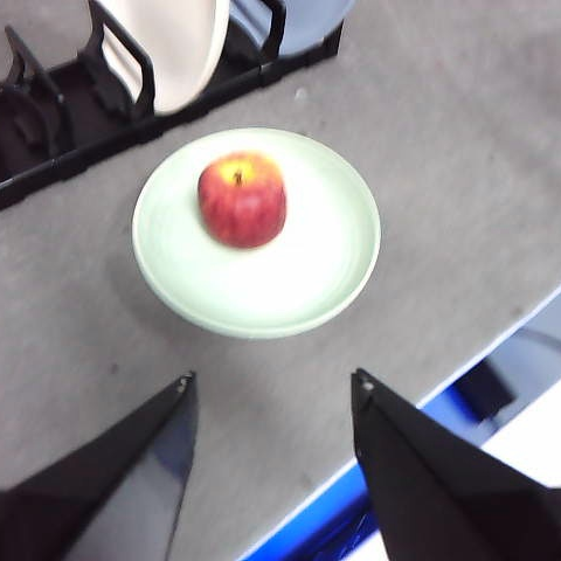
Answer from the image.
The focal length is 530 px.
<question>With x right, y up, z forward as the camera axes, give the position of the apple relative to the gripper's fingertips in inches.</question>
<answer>(-1.0, 3.9, 10.4)</answer>
